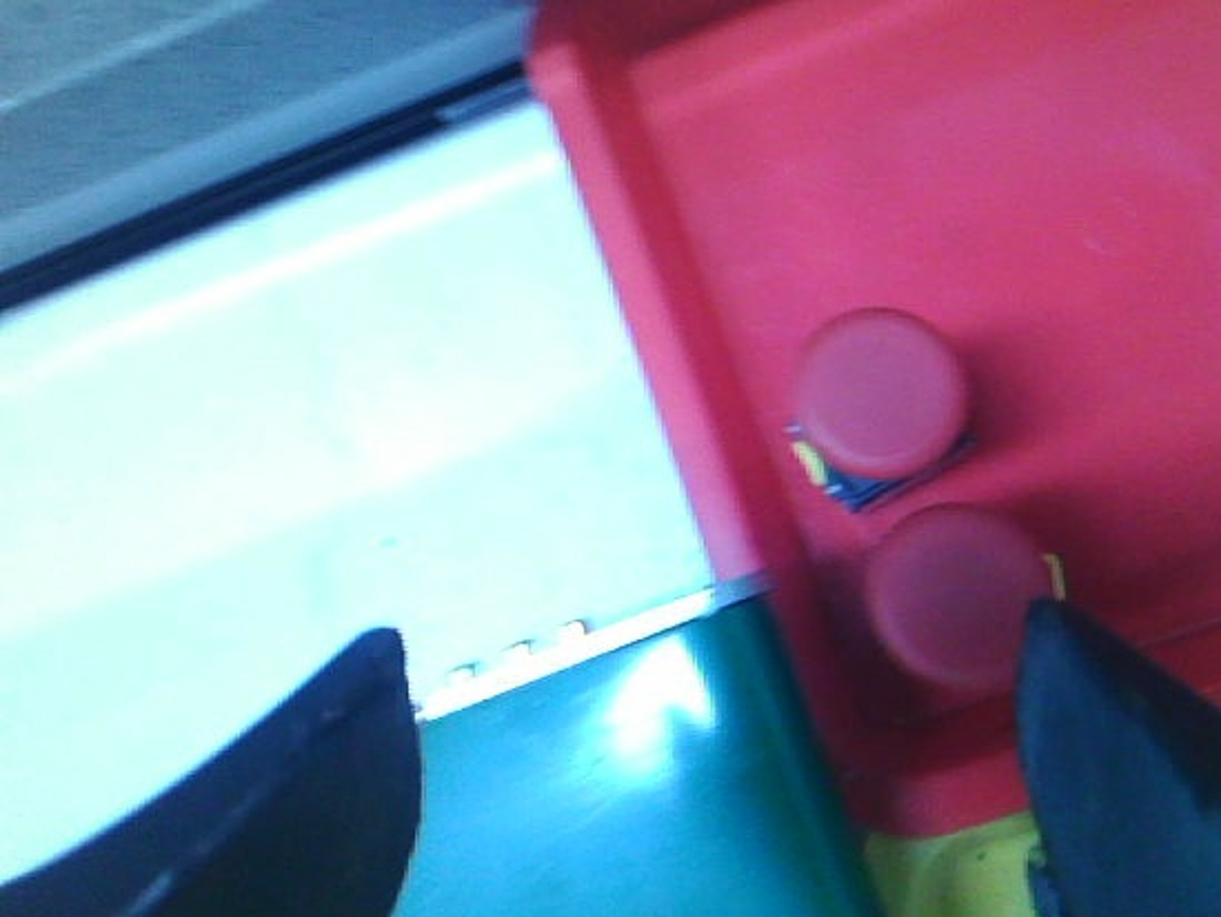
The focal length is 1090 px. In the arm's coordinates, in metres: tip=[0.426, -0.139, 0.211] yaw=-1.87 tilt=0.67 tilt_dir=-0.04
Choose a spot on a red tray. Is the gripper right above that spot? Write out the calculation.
Red tray: pixel (1102, 132)
Spot straight below the gripper: (860, 710)
Error right in the image ≈ 0.077 m
Error up in the image ≈ 0.149 m
Image right, in the arm's axes = (cos(yaw), sin(yaw)) = (cos(-1.87), sin(-1.87)) = (-0.295, -0.956)
Image up, in the arm's axes = (-sin(yaw), cos(yaw)) = (0.956, -0.295)
Move = error right × image right + error up × image up = 0.077 × (-0.295, -0.956) + 0.149 × (0.956, -0.295) = (0.120, -0.118) m
Target = tip + move = (0.426, -0.139) + (0.120, -0.118) = (0.546, -0.257) m
Length of the move = √(0.120² + (-0.118)²) = 0.168 m
Lined up (within 0.02 m)? 0.168 ≥ 0.02, so no
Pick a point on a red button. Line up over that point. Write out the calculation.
Red button: pixel (880, 394)
Spot straight below the gripper: (860, 710)
Error right in the image ≈ 0.015 m
Error up in the image ≈ 0.062 m
Image right, in the arm's axes = (cos(yaw), sin(yaw)) = (cos(-1.87), sin(-1.87)) = (-0.295, -0.956)
Image up, in the arm's axes = (-sin(yaw), cos(yaw)) = (0.956, -0.295)
Move = error right × image right + error up × image up = 0.015 × (-0.295, -0.956) + 0.062 × (0.956, -0.295) = (0.055, -0.033) m
Target = tip + move = (0.426, -0.139) + (0.055, -0.033) = (0.481, -0.172) m
Length of the move = √(0.055² + (-0.033)²) = 0.064 m
Lined up already (within 0.02 m)? 0.064 ≥ 0.02, so no
